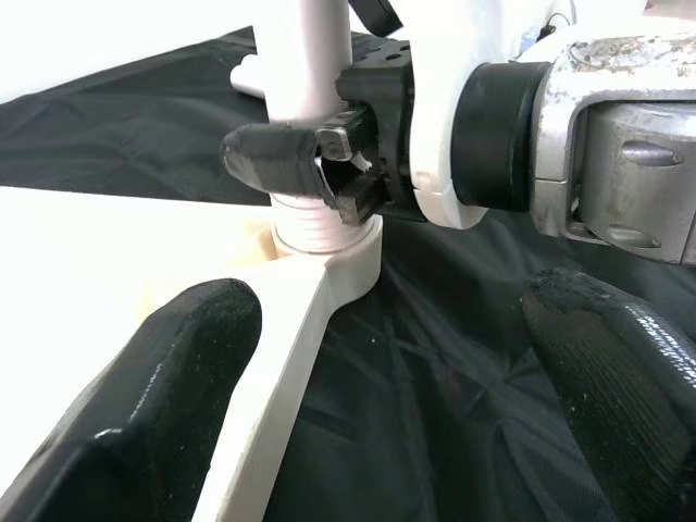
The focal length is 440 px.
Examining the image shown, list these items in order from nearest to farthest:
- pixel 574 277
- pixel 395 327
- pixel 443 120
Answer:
pixel 574 277 → pixel 443 120 → pixel 395 327

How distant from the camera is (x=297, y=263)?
0.209 metres

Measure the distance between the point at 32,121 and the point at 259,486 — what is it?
0.391 m

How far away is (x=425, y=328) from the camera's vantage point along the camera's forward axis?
22.1 cm

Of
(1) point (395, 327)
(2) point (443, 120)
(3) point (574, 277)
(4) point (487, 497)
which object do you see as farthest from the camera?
(1) point (395, 327)

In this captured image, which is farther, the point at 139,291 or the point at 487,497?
the point at 139,291

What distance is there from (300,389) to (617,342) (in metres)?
0.140

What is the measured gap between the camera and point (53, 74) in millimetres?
437

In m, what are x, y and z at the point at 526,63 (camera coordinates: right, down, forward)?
(0.049, -0.054, 0.123)

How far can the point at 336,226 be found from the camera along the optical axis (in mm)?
200

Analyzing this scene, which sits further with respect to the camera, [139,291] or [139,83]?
[139,83]

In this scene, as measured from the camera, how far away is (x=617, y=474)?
68 mm

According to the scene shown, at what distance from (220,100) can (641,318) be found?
0.408m

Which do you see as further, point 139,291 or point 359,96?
point 139,291

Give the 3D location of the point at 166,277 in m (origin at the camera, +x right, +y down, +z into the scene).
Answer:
(-0.096, 0.010, 0.235)

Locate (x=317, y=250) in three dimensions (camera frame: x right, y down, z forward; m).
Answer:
(-0.015, -0.003, 0.208)

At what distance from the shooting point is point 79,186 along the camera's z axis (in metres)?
0.319

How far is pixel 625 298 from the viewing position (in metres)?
0.075

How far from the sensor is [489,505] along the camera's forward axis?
0.161 meters

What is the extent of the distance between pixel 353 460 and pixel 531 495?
0.218ft

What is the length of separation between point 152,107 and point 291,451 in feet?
1.139

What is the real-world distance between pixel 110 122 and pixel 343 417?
337mm

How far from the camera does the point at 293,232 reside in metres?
0.204
